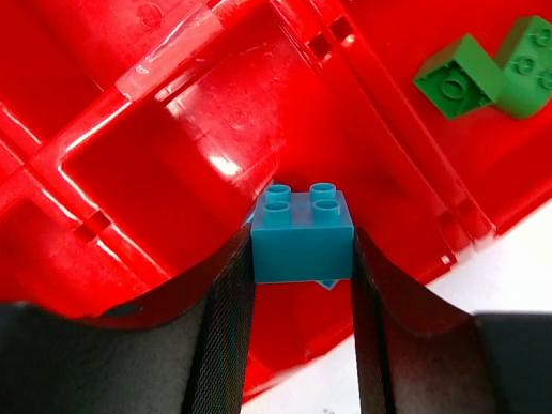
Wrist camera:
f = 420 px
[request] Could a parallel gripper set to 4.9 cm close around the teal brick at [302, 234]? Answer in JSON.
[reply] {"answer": true}
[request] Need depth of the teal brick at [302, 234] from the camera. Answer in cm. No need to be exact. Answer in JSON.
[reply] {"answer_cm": 12}
